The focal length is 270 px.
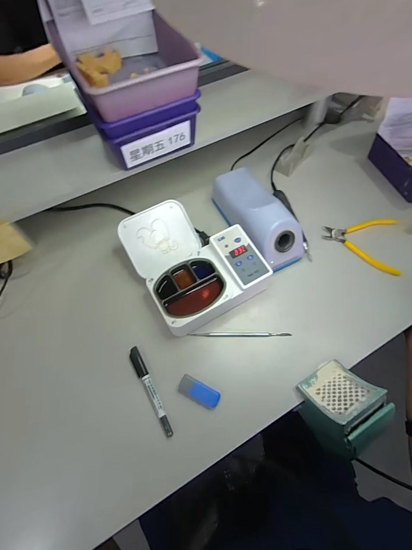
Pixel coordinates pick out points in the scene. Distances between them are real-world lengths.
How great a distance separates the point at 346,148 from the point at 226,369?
0.587m

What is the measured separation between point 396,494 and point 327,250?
1.334 ft

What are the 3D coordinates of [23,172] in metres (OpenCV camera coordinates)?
(-0.310, -0.175, 0.454)

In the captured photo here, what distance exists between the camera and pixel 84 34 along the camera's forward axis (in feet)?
1.262

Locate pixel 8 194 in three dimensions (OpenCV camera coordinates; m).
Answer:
(-0.325, -0.133, 0.439)

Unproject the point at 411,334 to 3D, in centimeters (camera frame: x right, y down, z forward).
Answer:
(35.6, 10.3, 46.1)

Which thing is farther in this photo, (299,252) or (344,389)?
(299,252)

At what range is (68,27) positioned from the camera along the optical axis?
376 millimetres

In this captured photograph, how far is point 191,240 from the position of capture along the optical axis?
1.592ft

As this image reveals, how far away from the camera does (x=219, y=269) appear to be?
0.441 meters

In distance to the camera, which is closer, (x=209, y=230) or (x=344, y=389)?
(x=344, y=389)

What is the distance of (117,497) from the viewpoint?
407 millimetres

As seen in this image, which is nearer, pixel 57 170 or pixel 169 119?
pixel 169 119

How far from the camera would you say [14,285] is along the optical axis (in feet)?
1.625

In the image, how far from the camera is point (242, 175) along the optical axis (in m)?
0.508

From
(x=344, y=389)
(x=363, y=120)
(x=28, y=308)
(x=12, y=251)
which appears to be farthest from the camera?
(x=363, y=120)

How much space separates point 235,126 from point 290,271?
0.291 meters

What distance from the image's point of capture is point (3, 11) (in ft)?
2.906

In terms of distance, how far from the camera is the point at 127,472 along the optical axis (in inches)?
16.80

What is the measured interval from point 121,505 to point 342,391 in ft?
1.206

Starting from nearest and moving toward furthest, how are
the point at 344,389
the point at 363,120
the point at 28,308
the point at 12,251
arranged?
the point at 344,389
the point at 12,251
the point at 28,308
the point at 363,120

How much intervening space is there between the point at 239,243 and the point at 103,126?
0.262m

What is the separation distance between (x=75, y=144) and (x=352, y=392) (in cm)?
59.0
